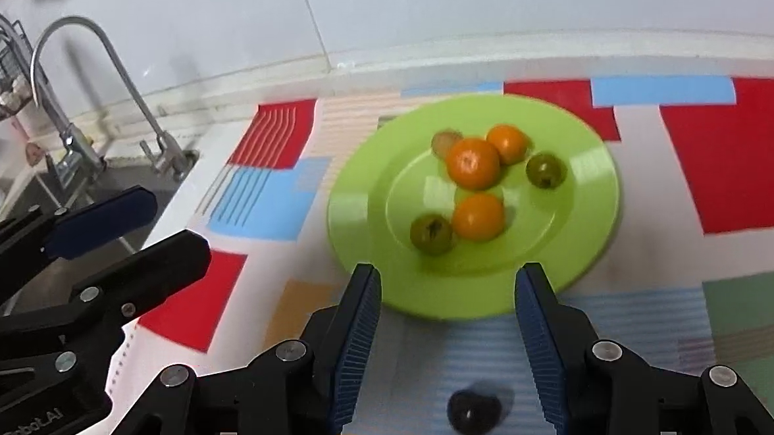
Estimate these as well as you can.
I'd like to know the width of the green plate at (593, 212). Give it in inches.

8.5 inches

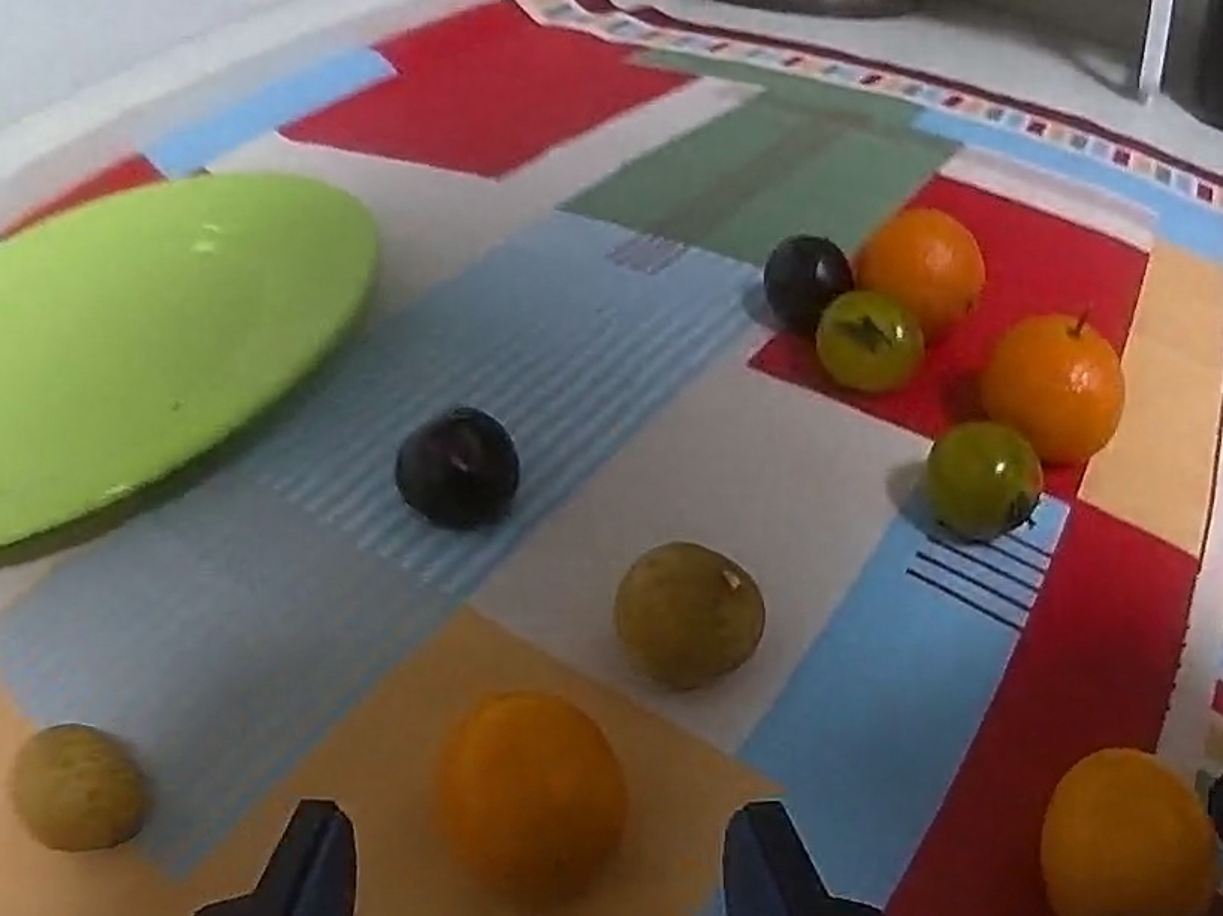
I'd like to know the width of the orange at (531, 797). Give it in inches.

1.4 inches

